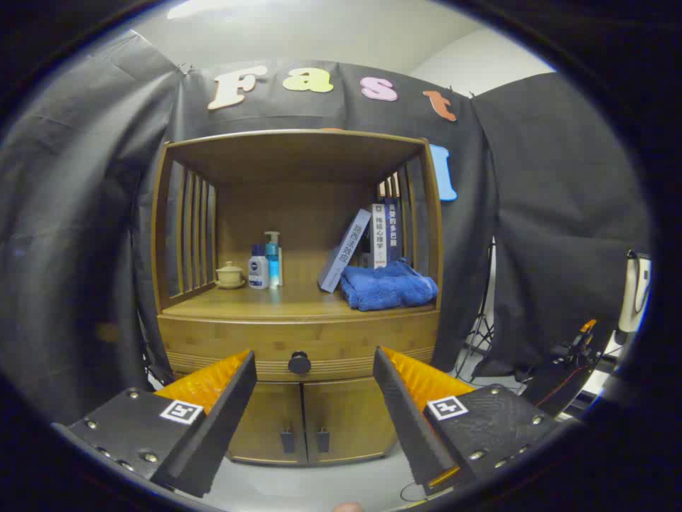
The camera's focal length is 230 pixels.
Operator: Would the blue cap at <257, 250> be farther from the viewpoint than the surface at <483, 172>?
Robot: nope
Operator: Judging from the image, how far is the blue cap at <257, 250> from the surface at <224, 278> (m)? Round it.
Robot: 0.13
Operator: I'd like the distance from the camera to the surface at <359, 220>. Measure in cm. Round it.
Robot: 60
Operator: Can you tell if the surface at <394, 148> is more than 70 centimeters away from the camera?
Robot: nope
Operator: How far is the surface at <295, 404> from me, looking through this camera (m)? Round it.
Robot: 0.36
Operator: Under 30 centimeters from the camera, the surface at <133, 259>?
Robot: nope
